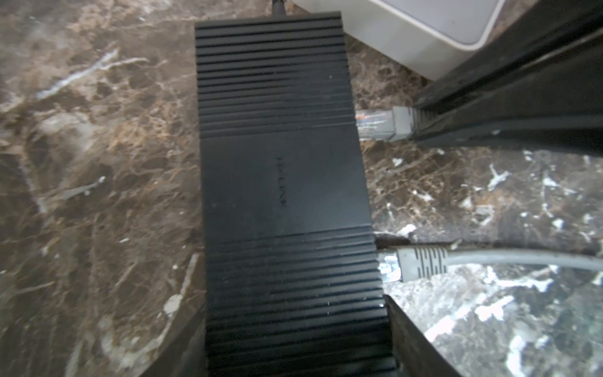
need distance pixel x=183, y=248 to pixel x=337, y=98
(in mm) approx. 97 millimeters
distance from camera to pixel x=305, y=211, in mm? approx. 78 millimeters
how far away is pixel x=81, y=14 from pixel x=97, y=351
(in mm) approx. 171 millimeters
